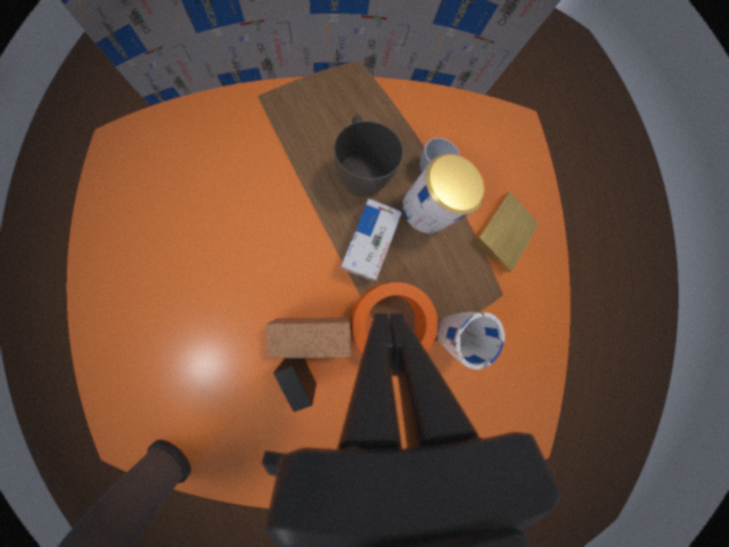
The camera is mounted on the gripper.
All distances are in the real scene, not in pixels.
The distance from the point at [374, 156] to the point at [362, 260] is 16.4 cm.
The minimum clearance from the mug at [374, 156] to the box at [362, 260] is 1.0 cm.
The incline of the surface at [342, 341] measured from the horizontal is 0 deg.
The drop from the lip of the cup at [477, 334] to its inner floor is 8.7 cm.
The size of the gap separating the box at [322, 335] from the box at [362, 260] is 5.8 cm.
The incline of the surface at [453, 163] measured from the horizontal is 0 deg.
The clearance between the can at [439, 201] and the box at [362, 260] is 1.4 cm.
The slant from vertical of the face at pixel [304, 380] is 1 deg.
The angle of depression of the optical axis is 83 deg.
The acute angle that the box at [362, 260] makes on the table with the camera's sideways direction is 69 deg.
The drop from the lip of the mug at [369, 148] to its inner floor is 7.3 cm.
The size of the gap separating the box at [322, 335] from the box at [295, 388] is 0.5 cm.
